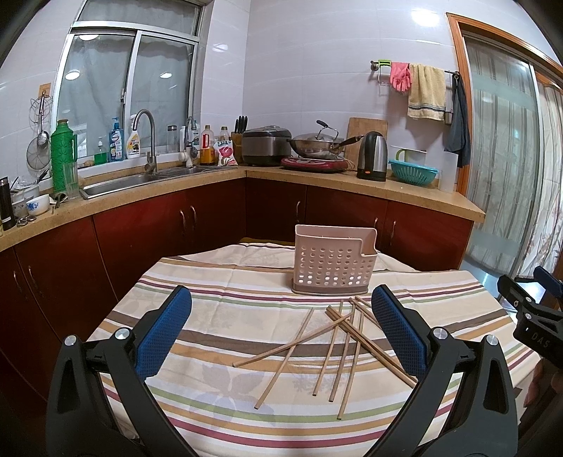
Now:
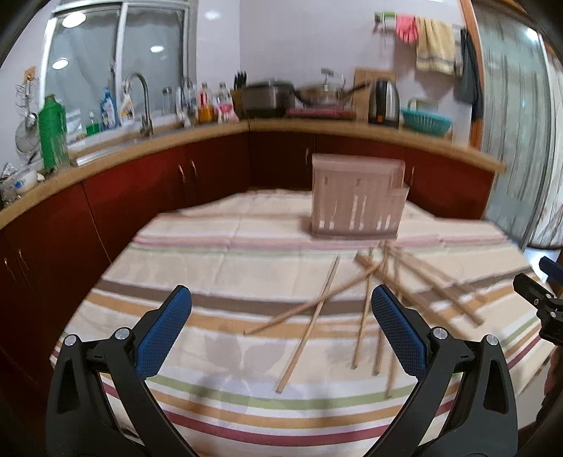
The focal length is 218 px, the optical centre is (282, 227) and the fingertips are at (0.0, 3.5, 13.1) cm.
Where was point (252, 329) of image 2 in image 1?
[239, 362]
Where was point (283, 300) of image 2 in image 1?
[264, 342]
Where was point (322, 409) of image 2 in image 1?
[287, 422]
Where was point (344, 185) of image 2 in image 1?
[321, 249]
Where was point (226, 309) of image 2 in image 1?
[219, 347]
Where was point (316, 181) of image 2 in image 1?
[297, 245]
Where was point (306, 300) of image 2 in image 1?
[282, 343]
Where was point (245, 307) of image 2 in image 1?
[234, 345]
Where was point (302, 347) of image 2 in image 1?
[276, 378]
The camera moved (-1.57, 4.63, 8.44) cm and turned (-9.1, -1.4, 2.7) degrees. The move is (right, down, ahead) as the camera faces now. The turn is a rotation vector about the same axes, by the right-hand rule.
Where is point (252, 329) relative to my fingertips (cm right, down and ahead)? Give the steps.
In image 1: (239, 362)
Lens distortion: too large to triangulate
Depth by eye ~ 24.8 cm
Right of the camera ~ -3.7 cm
Down from the camera ~ 12.7 cm
Offset = (right, down, depth) - fingertips = (-3.7, 12.7, 24.8) - (0.0, 3.5, 13.1) = (-3.7, 9.2, 11.7) cm
Between the fingers? no
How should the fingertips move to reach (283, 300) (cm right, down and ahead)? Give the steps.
In image 1: (264, 342)
Lens distortion: too large to triangulate
Depth by eye ~ 29.0 cm
Right of the camera ~ 0.2 cm
Down from the camera ~ 10.2 cm
Offset = (right, down, depth) - fingertips = (0.2, 10.2, 29.0) - (0.0, 3.5, 13.1) = (0.2, 6.7, 15.9) cm
Between the fingers? no
